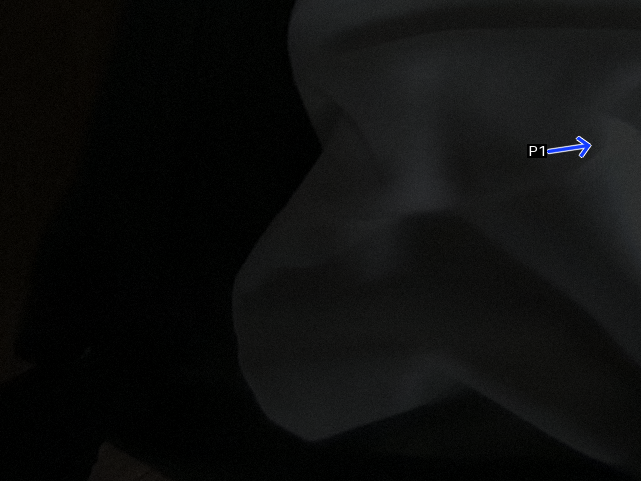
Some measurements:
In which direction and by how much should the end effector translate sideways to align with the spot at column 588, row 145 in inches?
right 1.2 in
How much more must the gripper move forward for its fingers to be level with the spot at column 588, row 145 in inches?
0.3 in
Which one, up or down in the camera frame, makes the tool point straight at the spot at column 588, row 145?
up
